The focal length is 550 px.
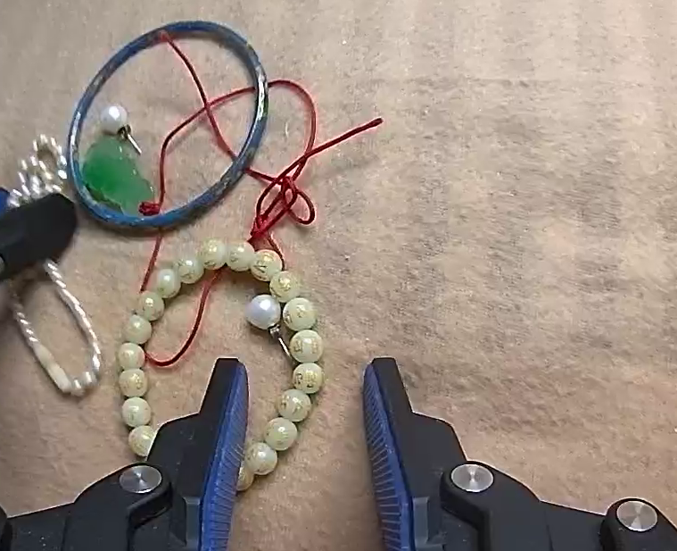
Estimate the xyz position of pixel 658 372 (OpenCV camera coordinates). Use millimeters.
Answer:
(73, 23, 109)

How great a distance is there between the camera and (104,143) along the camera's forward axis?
0.157 meters

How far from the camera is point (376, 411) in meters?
0.104

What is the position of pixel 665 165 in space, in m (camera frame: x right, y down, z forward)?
(0.083, -0.026, 0.119)

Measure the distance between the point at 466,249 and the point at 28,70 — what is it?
0.571 ft

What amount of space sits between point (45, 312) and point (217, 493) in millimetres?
100

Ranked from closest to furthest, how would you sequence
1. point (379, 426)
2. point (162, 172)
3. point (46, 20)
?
1. point (379, 426)
2. point (162, 172)
3. point (46, 20)

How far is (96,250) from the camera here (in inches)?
5.92

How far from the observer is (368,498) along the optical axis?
0.119m

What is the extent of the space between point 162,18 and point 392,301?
0.407 feet

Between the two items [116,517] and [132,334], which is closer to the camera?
[116,517]

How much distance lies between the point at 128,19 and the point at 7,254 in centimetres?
9.6

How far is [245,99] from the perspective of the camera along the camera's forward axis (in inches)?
5.91

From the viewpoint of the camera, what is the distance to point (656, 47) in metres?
0.126

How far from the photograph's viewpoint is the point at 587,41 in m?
0.131

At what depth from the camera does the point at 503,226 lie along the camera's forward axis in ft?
0.413

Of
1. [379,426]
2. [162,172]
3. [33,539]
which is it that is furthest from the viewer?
[162,172]

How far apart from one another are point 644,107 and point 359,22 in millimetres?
84

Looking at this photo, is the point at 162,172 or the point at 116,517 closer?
the point at 116,517

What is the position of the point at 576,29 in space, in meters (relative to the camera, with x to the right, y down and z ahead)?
(0.068, -0.067, 0.132)

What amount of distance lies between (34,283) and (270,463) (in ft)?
0.308

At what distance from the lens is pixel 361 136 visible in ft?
0.457

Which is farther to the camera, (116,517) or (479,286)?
(479,286)
